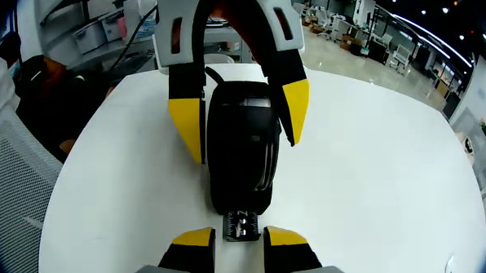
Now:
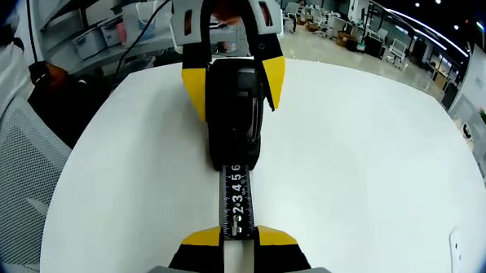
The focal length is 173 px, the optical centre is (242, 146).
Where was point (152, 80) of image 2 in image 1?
[148, 84]
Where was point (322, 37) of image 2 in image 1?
[326, 39]
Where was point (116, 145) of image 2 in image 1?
[107, 163]
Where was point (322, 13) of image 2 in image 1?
[327, 15]
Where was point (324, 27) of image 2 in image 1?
[328, 29]
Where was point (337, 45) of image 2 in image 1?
[341, 48]
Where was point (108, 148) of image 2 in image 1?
[99, 166]
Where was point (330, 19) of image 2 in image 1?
[335, 22]
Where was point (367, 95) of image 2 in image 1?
[377, 113]
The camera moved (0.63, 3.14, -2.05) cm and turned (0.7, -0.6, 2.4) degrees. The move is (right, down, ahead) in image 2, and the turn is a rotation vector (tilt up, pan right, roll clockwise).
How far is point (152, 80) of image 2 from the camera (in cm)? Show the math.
Same point in image 1: (148, 84)
Lens distortion: too large to triangulate
Depth ≈ 30.2 cm
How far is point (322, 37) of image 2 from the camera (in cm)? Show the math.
Same point in image 1: (326, 39)
Lens distortion: too large to triangulate
Depth ≈ 353.3 cm
